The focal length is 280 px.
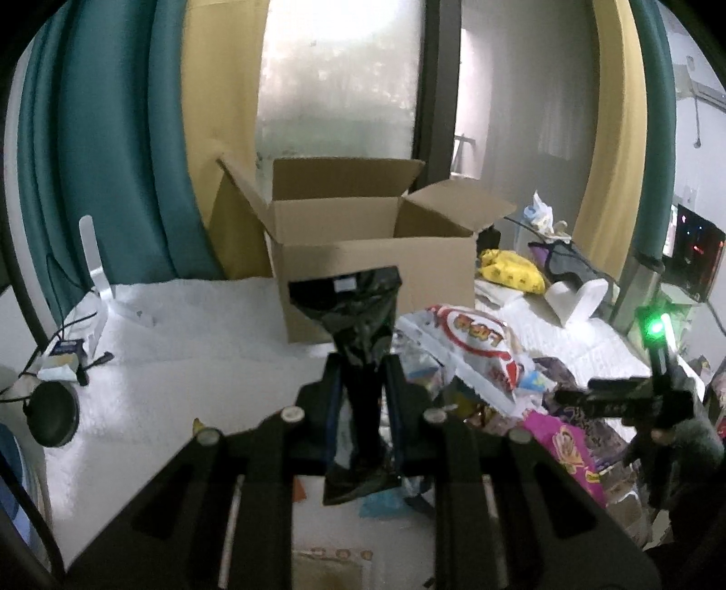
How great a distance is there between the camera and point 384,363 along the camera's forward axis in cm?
11.0

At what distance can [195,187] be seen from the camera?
35.7 centimetres

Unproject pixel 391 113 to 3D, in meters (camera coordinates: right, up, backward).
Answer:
(0.065, 0.355, -0.473)

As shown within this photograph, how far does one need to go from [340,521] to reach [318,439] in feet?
0.563

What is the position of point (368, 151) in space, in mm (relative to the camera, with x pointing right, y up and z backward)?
(18, 280, -511)

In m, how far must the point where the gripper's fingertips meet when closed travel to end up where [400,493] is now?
0.124

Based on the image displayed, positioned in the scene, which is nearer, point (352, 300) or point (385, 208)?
point (352, 300)

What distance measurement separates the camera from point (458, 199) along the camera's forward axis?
0.471 meters

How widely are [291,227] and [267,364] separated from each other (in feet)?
0.942

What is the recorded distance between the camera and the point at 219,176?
0.364m

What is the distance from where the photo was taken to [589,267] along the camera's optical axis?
16.42 inches

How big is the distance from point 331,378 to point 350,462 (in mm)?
42

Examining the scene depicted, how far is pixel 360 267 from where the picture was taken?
0.313m

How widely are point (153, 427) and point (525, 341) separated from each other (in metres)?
0.514

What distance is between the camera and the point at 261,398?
0.269 metres

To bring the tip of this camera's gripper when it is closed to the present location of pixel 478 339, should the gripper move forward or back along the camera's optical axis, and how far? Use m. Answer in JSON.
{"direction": "forward", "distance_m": 0.057}

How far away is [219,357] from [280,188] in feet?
0.975

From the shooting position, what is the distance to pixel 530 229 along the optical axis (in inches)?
18.16

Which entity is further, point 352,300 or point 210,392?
point 210,392

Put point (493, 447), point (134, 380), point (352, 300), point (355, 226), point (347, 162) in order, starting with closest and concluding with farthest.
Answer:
point (493, 447) < point (352, 300) < point (134, 380) < point (347, 162) < point (355, 226)

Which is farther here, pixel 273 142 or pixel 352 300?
pixel 273 142

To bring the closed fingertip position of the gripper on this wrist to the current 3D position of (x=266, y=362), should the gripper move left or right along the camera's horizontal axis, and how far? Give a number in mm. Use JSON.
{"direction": "left", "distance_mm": 113}

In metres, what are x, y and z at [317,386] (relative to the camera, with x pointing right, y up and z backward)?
(-0.015, -0.034, -0.094)

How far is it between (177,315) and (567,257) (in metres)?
0.710

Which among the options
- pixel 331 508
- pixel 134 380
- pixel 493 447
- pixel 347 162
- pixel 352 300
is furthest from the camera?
pixel 347 162

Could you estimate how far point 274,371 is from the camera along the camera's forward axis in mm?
305

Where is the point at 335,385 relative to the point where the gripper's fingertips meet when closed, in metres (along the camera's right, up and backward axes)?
(-0.008, 0.000, 0.035)
